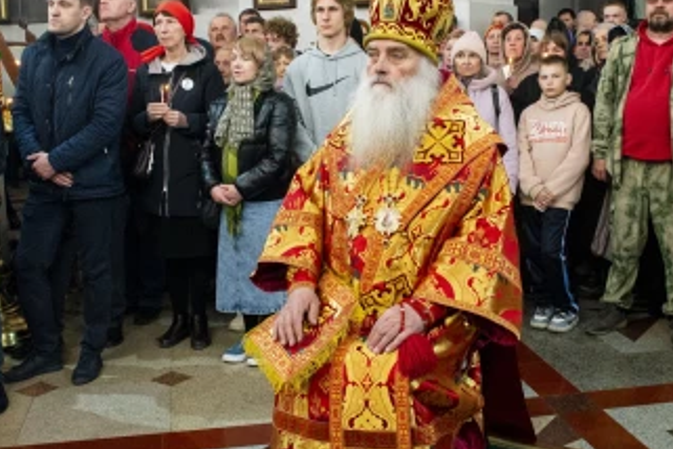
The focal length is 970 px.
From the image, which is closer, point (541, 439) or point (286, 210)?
point (286, 210)

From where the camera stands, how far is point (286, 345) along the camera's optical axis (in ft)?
8.96

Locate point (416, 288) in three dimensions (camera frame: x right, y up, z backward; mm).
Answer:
(227, -182, -2764)

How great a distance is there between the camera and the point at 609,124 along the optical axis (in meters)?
5.19

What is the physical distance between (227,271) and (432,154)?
2.36 metres

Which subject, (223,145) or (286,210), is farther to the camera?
(223,145)

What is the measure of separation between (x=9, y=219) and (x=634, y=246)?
4.14m

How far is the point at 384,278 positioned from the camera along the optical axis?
9.10 ft

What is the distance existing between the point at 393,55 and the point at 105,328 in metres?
2.55

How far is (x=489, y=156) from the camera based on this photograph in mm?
2805

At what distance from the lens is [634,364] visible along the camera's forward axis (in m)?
4.82

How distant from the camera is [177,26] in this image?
500 centimetres

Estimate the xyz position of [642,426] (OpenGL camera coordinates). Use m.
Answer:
(1.27, -0.84, -4.01)

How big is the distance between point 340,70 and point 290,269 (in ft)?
7.30

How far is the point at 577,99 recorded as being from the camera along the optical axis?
537 centimetres

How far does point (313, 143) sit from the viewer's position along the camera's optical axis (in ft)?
16.3

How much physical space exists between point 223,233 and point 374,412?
2.51 meters

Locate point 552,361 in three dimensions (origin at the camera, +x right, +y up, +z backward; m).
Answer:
(1.08, -0.69, -4.87)

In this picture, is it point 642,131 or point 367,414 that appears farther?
point 642,131

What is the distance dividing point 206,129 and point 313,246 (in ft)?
7.32

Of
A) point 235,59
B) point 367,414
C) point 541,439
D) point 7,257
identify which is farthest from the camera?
point 7,257

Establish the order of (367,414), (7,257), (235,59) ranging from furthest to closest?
(7,257) → (235,59) → (367,414)

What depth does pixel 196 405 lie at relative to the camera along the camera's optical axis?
4366mm
